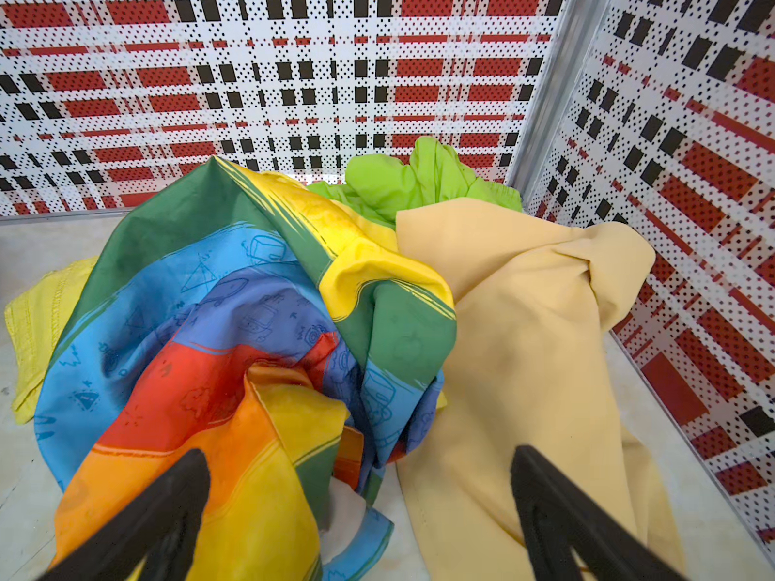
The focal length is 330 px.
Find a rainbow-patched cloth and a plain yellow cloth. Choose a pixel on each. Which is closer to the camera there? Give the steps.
Rainbow-patched cloth: at (259, 337), depth: about 21.0 cm
Plain yellow cloth: at (543, 281), depth: about 26.5 cm
Comparison: 21.0 < 26.5
Answer: rainbow-patched cloth
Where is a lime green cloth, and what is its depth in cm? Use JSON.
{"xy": [385, 186], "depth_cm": 42.9}
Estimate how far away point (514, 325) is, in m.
0.266
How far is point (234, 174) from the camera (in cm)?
19.8
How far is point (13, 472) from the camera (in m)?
0.286
